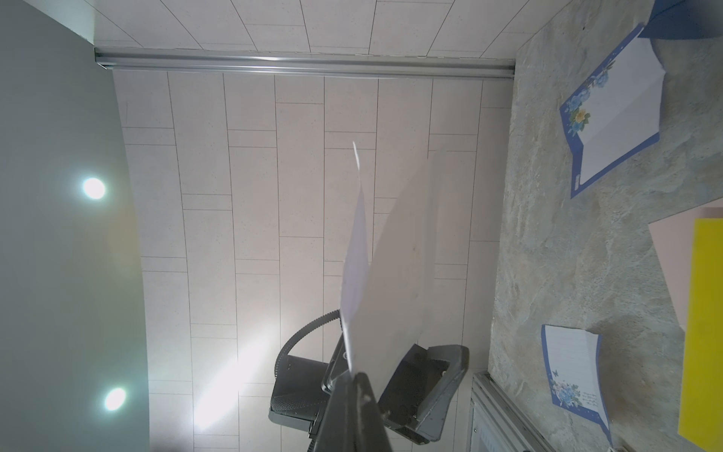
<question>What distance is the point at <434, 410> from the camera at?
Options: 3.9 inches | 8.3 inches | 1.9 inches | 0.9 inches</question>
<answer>8.3 inches</answer>
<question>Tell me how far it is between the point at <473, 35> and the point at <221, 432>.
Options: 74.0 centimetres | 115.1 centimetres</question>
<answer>115.1 centimetres</answer>
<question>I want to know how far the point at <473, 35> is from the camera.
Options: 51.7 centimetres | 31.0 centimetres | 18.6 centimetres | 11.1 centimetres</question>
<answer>51.7 centimetres</answer>
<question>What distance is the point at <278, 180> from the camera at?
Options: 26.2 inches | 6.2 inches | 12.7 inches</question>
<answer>26.2 inches</answer>
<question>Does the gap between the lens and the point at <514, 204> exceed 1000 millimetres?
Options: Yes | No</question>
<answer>No</answer>
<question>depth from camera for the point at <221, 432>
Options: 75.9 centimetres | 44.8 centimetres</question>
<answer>75.9 centimetres</answer>
